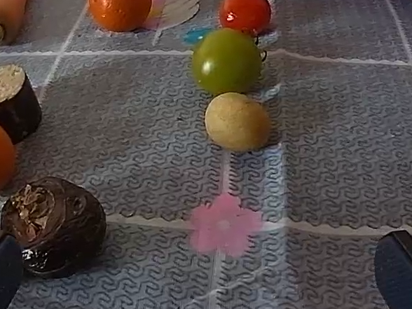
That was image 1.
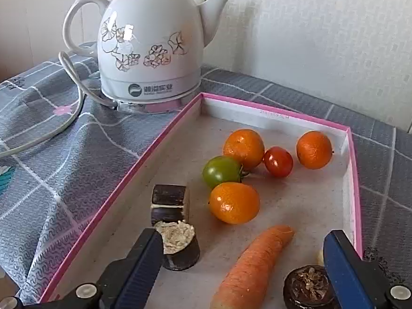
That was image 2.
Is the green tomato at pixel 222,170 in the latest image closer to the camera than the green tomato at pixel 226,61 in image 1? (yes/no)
No

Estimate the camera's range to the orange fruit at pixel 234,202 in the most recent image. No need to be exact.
Approximately 8 in

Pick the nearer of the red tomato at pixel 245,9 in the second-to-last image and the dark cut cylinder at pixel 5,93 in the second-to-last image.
The dark cut cylinder

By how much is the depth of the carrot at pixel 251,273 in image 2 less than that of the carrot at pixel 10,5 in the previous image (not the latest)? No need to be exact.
3 in

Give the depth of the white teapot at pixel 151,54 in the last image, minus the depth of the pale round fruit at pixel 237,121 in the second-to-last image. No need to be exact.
5 in

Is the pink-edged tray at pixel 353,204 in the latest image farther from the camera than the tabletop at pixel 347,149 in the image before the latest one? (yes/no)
Yes

